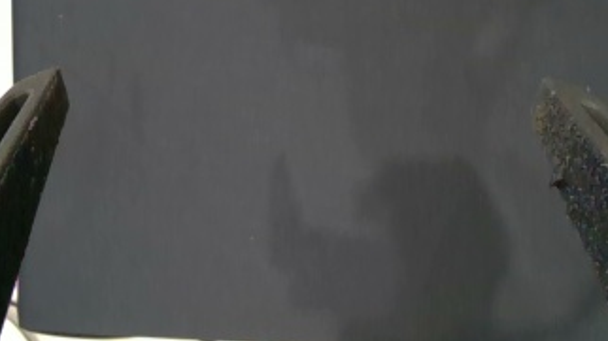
The range from the camera to the spot at pixel (486, 179) is 341 mm.
The spot at pixel (50, 72) and the spot at pixel (284, 245) sit about 258 mm from each other.
The z-distance from the camera to the spot at pixel (565, 72) is 331 mm.
The Euclidean distance from the spot at pixel (168, 223) to the spot at pixel (344, 61) measures 144 mm.
Weighing the spot at pixel (393, 194) against the spot at pixel (50, 72) for camera distance, the nearer is the spot at pixel (50, 72).
The 3D distance between the spot at pixel (486, 179) and the spot at pixel (565, 72) comes to 70 mm.
The range from the camera to the spot at pixel (168, 223) is 374 mm.
